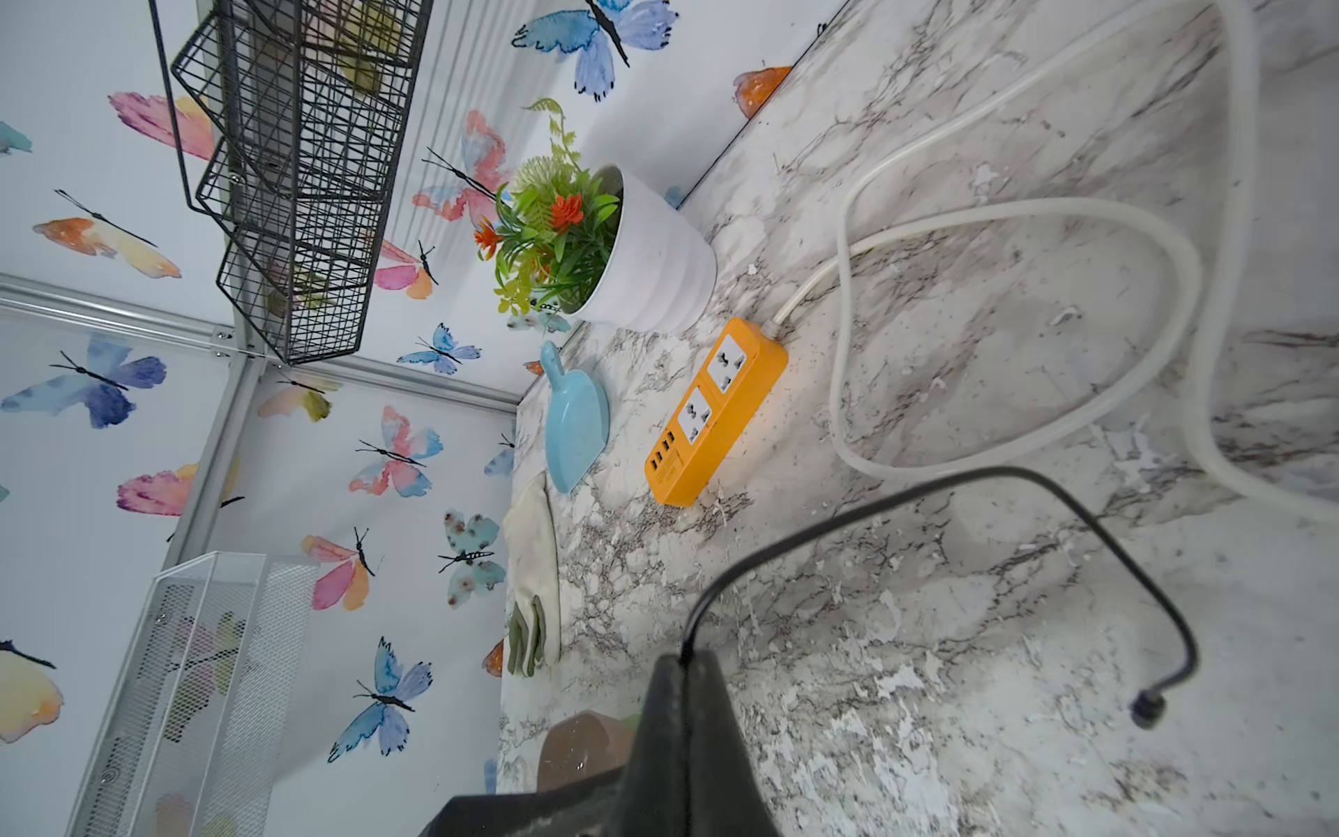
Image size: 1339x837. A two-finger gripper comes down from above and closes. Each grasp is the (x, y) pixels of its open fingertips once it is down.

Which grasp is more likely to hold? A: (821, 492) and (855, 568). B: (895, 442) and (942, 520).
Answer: A

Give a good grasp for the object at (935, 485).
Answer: [[829, 504], [852, 552]]

